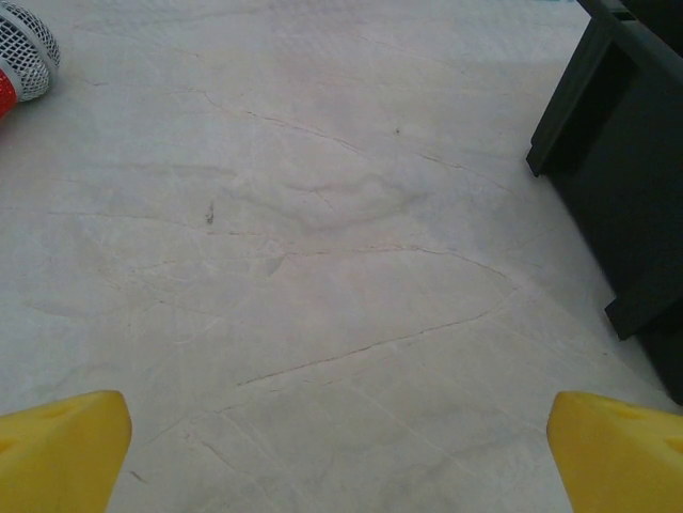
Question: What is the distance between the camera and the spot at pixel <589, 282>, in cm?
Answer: 18 centimetres

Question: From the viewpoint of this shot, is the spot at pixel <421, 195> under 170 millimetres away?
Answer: no

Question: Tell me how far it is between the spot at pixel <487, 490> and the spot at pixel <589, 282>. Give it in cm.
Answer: 10 centimetres

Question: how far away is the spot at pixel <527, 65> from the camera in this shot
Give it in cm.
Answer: 28 centimetres

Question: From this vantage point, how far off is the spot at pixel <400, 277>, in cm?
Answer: 18 centimetres

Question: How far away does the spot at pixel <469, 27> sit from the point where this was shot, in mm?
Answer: 316 millimetres

